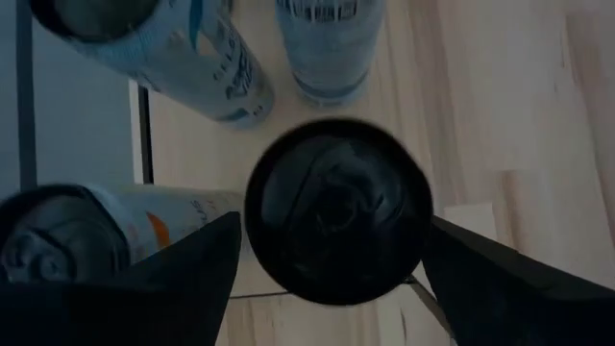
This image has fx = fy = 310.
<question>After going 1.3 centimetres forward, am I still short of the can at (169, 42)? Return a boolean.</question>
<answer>True</answer>
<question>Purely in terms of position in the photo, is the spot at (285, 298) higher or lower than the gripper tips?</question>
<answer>Lower</answer>
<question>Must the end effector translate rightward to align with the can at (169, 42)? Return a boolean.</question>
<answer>False</answer>
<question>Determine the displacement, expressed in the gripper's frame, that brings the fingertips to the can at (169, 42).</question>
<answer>6.3 centimetres to the left, 6.3 centimetres up, 3.1 centimetres forward</answer>
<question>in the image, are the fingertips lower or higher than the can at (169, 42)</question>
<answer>Lower</answer>
